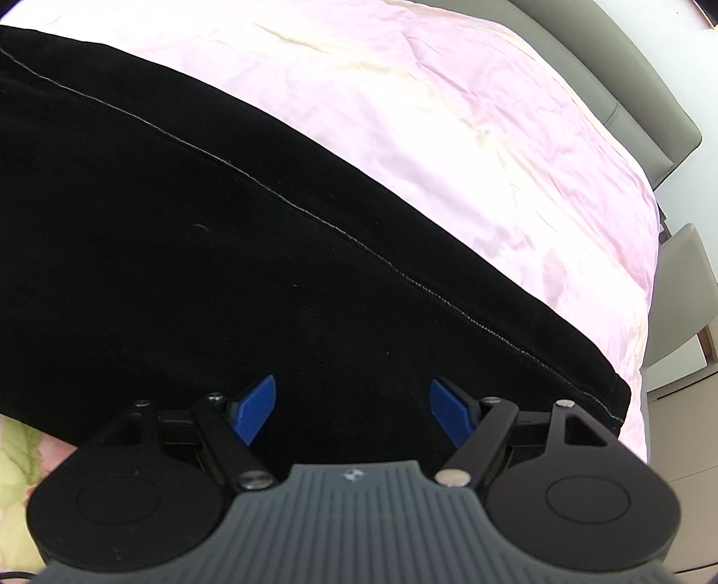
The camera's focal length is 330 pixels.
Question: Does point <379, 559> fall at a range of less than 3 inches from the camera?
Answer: Yes.

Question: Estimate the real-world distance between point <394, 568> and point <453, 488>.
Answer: 0.8 inches.

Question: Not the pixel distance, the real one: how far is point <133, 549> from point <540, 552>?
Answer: 2.5 inches.

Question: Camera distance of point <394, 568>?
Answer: 1.5 inches.

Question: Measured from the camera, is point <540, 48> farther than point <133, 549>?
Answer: Yes.

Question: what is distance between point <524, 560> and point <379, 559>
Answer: 0.9 inches.

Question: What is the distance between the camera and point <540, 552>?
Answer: 1.4 inches.

